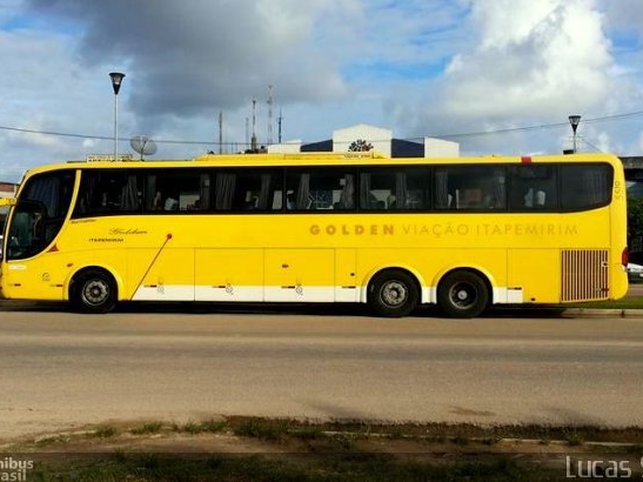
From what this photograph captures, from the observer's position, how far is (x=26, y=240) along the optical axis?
15832 millimetres

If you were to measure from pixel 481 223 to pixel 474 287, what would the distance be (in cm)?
134

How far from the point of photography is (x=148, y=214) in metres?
15.5

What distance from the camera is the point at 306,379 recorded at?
8157mm

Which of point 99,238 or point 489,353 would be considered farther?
point 99,238

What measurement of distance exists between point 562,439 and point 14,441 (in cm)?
427

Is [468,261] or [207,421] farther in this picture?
[468,261]

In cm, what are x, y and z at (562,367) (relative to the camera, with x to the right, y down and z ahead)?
(304, 159, 893)

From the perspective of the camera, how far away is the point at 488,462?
4839 mm

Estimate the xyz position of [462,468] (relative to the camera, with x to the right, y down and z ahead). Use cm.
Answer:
(93, 150, 468)

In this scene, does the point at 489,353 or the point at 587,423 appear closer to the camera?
the point at 587,423

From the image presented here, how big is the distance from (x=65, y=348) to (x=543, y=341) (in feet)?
23.9

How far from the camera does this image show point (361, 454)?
16.4 ft

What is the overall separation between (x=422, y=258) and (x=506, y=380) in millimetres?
6962

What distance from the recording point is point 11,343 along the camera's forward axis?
10.7 meters

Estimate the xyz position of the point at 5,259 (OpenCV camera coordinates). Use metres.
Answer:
(-7.04, 0.41, 15.83)

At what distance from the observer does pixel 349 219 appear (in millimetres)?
15138

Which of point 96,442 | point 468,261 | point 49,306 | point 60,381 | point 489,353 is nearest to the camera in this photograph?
point 96,442

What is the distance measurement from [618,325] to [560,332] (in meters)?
1.99

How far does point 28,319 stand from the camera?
14423mm

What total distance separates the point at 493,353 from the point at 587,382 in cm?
215

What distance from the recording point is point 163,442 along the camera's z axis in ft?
17.8

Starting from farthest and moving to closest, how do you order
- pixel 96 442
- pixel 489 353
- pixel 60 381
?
pixel 489 353 > pixel 60 381 > pixel 96 442
